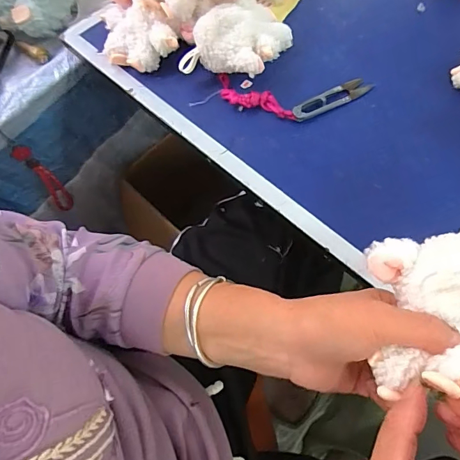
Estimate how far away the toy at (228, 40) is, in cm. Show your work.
Edge pixels: (193, 37), (292, 41)
True size ≈ 11.5 cm
Apparent size = √((292 − 193)² + (41 − 37)²) = 99 px
Focal length ≈ 400 px
Depth = focal length × true size / apparent size = 400 × 11.5 / 99 = 46.5 cm
